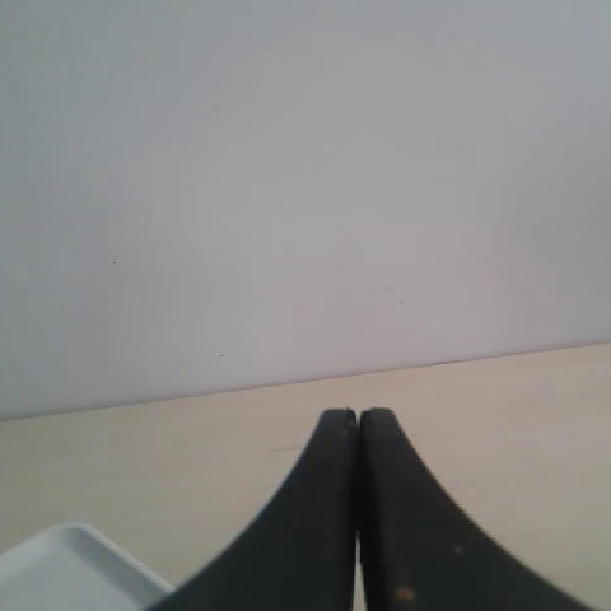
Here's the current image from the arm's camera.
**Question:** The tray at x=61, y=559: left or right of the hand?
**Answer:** left

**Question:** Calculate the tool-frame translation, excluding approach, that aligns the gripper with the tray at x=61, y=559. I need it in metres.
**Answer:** left 0.214, then down 0.285

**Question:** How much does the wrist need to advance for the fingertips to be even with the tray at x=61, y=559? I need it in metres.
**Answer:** 0.271

